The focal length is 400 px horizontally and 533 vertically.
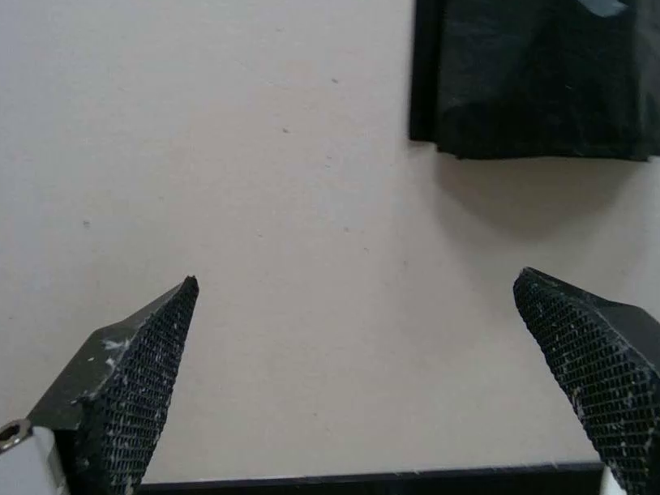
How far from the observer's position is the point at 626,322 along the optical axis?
93 mm

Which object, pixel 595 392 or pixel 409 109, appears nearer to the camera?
pixel 595 392

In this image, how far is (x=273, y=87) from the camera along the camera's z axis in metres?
0.471

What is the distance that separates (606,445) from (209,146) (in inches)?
18.13

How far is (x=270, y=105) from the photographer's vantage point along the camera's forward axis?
1.560ft

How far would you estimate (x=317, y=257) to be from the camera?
1.684 feet

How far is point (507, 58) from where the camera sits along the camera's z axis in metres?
0.405

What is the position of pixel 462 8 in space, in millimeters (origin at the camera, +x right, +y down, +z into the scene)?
(139, -189, 416)

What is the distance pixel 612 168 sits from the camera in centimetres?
49.4

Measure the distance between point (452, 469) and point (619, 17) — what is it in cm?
46.7

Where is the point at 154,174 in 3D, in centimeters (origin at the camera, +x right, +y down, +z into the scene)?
(-21.8, -6.8, 48.7)

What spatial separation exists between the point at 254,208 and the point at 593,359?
43.6 centimetres

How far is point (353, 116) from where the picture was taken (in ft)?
1.574

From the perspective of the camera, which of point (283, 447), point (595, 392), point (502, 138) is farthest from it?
point (283, 447)

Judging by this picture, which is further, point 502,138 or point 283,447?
point 283,447

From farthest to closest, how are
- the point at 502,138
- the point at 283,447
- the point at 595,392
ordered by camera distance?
the point at 283,447, the point at 502,138, the point at 595,392

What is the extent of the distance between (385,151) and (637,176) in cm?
31.7

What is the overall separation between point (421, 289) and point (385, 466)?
210 millimetres

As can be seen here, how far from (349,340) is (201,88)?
30.6 cm

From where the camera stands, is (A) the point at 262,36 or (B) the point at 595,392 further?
(A) the point at 262,36

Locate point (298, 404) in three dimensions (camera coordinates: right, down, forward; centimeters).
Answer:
(-4.4, 16.6, 55.5)

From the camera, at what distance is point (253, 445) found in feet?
1.855

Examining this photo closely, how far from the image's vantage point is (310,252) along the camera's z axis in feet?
1.680
